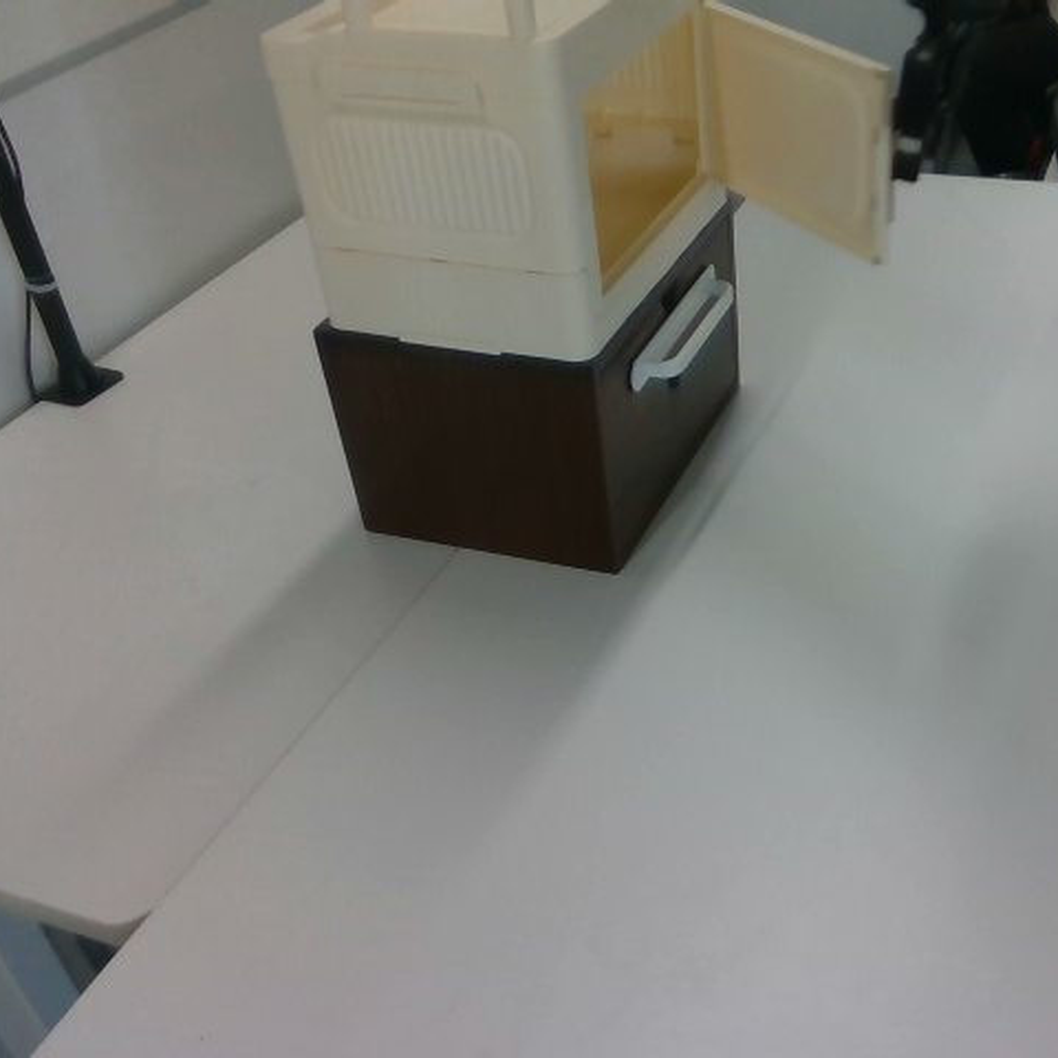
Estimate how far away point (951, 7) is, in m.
0.97
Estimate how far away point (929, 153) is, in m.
1.09
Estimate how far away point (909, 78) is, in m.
0.97
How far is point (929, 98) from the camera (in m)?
0.98
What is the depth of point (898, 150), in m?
1.03
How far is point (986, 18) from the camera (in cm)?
97.6
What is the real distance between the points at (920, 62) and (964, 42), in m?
0.08
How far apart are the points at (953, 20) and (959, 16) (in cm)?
0.5
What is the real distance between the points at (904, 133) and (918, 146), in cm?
1.8
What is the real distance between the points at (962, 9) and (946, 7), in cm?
1.1
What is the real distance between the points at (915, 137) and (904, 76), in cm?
5.7
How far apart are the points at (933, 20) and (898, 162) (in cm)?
10.6
